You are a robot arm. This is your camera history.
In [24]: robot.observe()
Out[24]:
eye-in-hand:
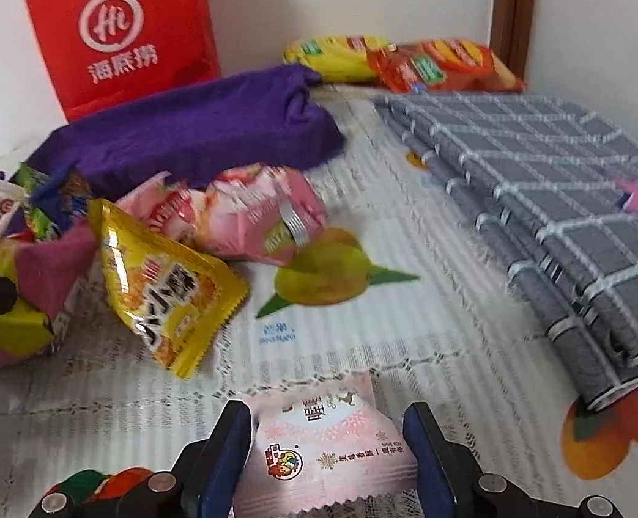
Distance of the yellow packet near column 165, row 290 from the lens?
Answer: 15.8 cm.
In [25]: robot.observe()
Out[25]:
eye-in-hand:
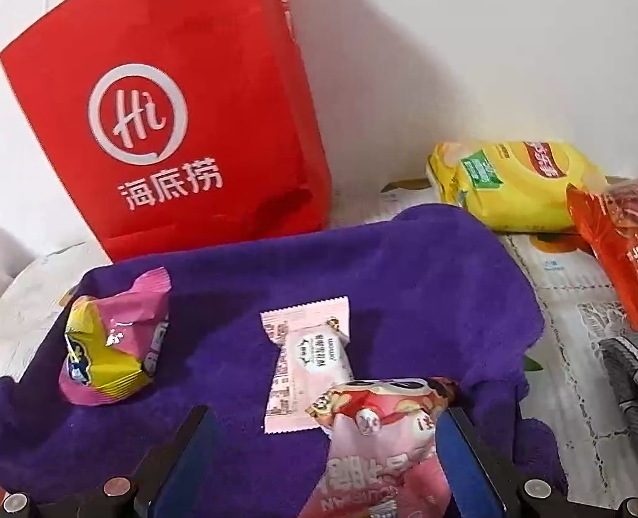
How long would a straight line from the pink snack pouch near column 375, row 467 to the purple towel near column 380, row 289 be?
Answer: 14.6 cm.
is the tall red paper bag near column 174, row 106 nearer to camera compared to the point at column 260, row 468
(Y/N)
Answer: N.
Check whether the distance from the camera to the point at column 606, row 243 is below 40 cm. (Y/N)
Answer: Y.
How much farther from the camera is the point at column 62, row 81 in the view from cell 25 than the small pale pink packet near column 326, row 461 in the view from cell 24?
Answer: 13.1 cm.
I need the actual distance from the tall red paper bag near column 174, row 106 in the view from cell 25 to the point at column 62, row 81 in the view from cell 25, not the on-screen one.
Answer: 10.3 cm.
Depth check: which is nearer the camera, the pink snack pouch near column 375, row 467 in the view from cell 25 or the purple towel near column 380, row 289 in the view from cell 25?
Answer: The pink snack pouch.
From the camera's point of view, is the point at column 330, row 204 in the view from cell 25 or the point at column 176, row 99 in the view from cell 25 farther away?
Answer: The point at column 330, row 204 in the view from cell 25.
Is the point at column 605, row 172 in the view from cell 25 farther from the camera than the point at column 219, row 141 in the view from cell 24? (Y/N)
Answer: Y.
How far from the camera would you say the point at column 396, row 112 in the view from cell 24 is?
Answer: 32.7 cm.
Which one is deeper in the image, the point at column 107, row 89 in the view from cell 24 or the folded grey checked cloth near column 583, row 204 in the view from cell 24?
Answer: The point at column 107, row 89 in the view from cell 24.
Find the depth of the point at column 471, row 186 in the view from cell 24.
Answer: 23.6 cm.
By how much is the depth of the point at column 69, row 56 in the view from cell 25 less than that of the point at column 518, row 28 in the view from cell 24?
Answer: 28.6 cm.
